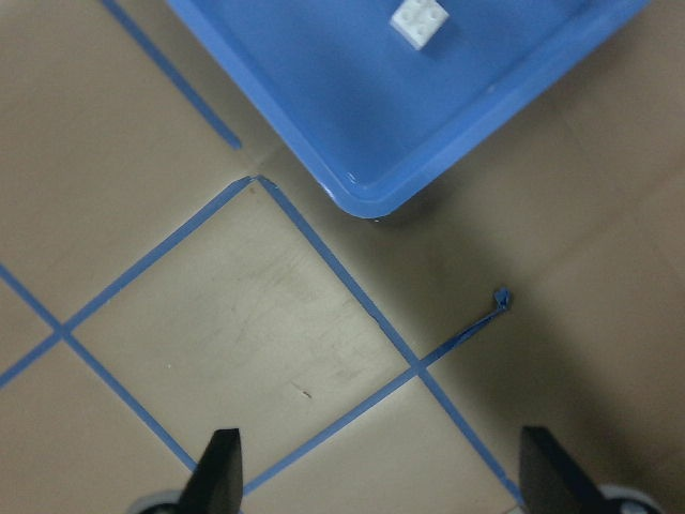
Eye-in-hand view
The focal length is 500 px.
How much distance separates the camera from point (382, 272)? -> 0.455 meters
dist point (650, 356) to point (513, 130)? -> 0.260 meters
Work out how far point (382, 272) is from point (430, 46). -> 0.197 meters
